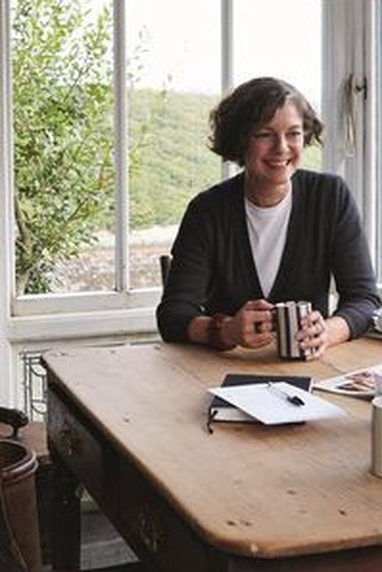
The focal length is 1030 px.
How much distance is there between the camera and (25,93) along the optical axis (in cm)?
374

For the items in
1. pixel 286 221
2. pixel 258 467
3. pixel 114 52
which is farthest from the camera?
pixel 114 52

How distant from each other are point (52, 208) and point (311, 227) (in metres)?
1.45

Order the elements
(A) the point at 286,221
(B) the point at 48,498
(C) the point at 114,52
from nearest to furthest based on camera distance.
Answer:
1. (A) the point at 286,221
2. (B) the point at 48,498
3. (C) the point at 114,52

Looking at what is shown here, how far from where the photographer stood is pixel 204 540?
55.4 inches

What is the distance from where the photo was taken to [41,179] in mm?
3820

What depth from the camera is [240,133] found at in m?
2.63

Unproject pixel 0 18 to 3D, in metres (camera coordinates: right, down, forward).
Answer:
(-0.68, -0.96, 3.61)

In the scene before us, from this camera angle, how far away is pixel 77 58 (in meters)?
3.79

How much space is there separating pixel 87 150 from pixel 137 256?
0.46 m

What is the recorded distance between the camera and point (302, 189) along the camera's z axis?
2.71 meters

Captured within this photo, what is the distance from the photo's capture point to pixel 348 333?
249 centimetres

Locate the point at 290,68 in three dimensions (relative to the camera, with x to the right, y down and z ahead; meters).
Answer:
(0.41, -0.89, 4.11)

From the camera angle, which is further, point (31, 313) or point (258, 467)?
point (31, 313)

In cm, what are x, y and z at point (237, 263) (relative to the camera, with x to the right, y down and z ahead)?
(12, -6, 266)

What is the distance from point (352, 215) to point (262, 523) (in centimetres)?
142

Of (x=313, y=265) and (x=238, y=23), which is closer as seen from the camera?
(x=313, y=265)

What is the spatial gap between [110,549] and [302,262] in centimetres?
126

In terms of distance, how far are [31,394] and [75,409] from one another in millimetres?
1789

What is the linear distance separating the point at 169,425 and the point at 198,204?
3.17 feet

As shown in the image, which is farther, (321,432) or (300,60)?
(300,60)

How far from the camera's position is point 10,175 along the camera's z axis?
3735 millimetres

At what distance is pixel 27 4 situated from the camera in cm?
369
